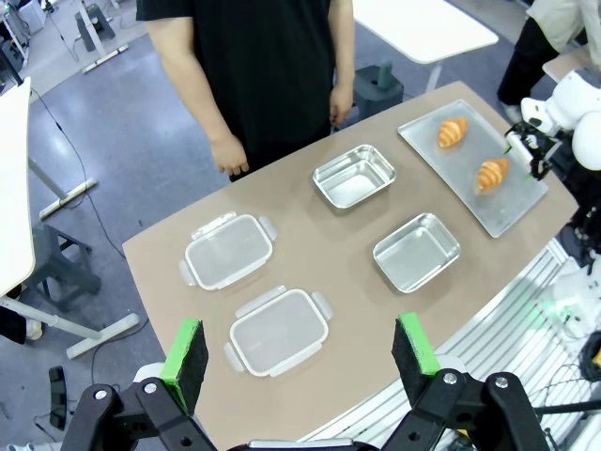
<question>Depth estimate for point (556, 225), please. Report lengths in m. Leave out the unit.</question>
<answer>0.79</answer>
<question>Distance of point (556, 225) relative to point (41, 110)? Report lengths in m. Leave out the unit.</question>
<answer>3.65</answer>
<question>what is distance of point (363, 293) to the camera
Report lengths in m. Leave out the unit.</question>
<answer>0.73</answer>
<question>is point (238, 66) further away than 0.9 m from cam</question>
<answer>No</answer>
<question>What's the depth to point (41, 110)? Report lengths in m. Leave out the unit.</question>
<answer>2.35</answer>
<question>does point (192, 120) sit further than 0.9 m away from the lens</question>
<answer>Yes</answer>
<question>Depth of point (179, 112) from the viewer? Report lengths in m. Leave out the unit.</question>
<answer>2.19</answer>
